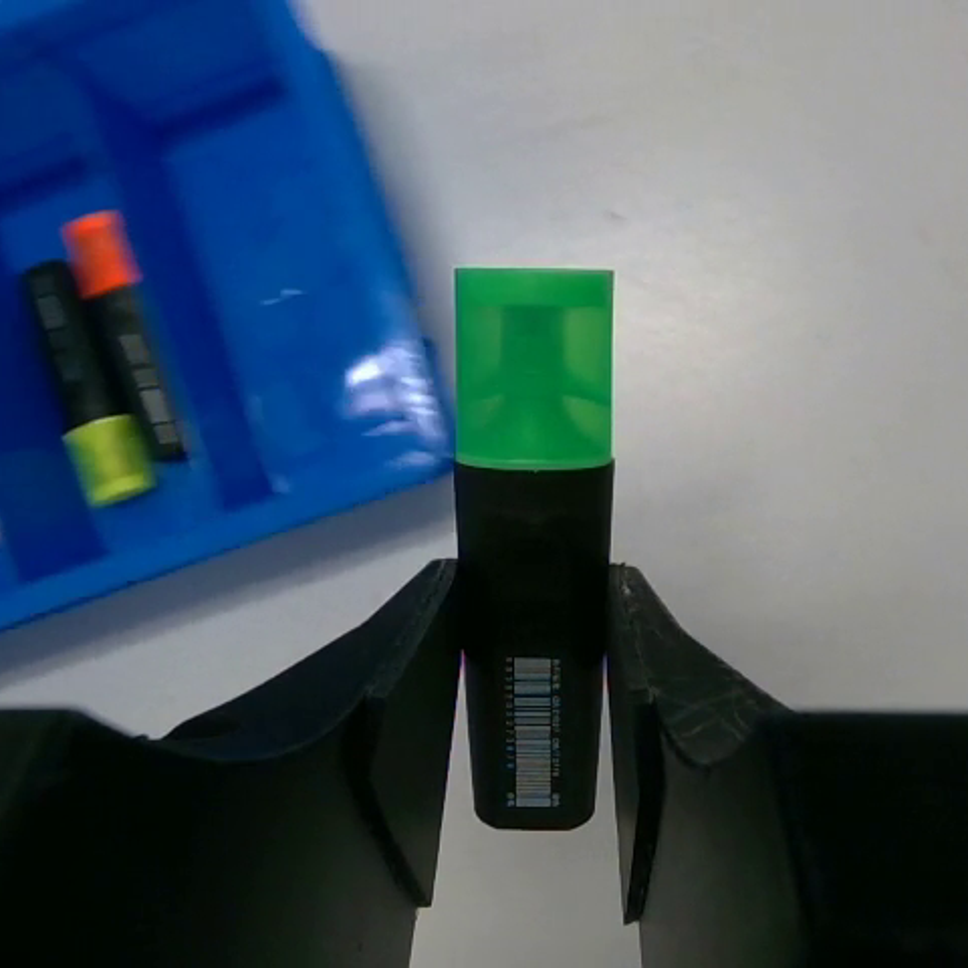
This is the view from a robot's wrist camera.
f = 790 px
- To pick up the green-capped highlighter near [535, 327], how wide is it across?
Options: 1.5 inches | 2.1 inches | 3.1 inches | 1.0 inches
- 1.0 inches
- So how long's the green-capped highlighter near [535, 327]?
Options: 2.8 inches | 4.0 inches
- 4.0 inches
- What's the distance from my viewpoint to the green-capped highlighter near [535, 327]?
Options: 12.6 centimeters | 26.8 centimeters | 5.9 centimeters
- 12.6 centimeters
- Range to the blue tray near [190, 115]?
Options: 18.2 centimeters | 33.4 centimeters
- 33.4 centimeters
